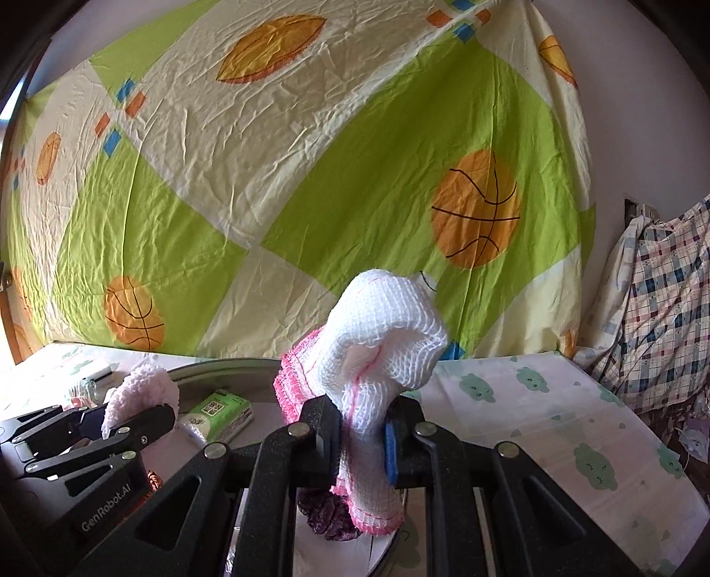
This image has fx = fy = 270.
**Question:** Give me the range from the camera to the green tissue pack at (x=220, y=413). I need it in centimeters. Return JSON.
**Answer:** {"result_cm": 22.2}

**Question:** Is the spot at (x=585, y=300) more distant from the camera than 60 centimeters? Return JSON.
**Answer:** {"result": false}

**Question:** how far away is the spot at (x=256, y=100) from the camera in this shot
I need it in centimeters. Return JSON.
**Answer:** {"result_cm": 25.2}

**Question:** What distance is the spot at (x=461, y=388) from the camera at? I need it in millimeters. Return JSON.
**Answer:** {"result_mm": 317}

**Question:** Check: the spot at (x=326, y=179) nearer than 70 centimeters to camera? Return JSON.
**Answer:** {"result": true}

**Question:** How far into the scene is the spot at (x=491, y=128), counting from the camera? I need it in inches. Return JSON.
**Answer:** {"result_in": 10.9}

